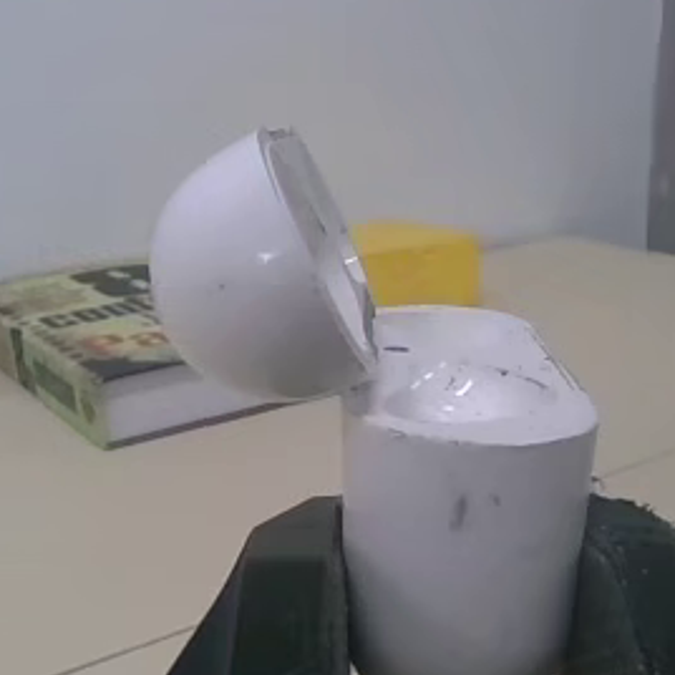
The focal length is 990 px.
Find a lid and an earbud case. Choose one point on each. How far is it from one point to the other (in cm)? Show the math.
Lid: at (260, 265), depth ~ 7.1 cm
Earbud case: at (469, 525), depth ~ 7.5 cm
Difference across the image ~ 2.4 cm
Depth difference = 7.5 - 7.1 = 0.4 cm
Straight-line distance = sqrt(difference across the image**2 + depth difference**2) = sqrt(2.4**2 + 0.4**2) = 2.4 cm
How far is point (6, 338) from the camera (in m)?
0.532
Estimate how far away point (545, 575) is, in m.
0.078
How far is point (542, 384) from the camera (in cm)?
8.0
